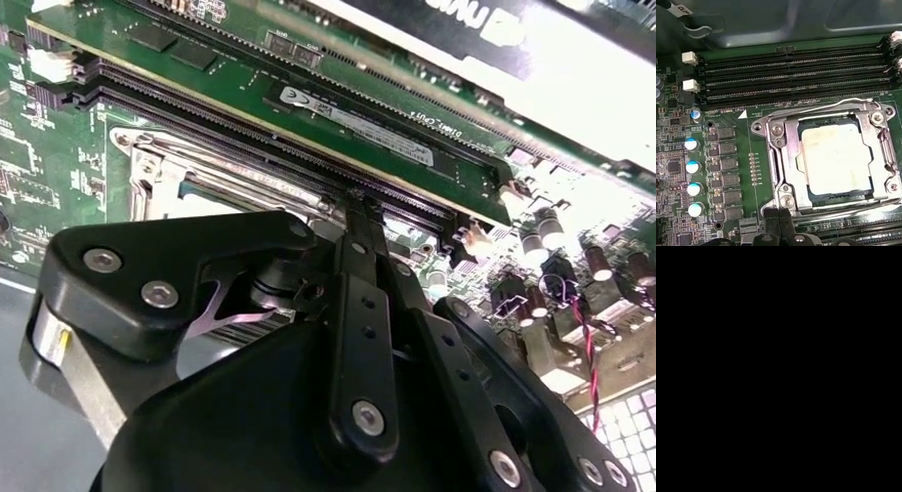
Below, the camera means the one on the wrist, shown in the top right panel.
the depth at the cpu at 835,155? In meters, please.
Around 0.168 meters
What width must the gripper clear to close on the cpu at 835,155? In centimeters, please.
Around 4.5 centimeters
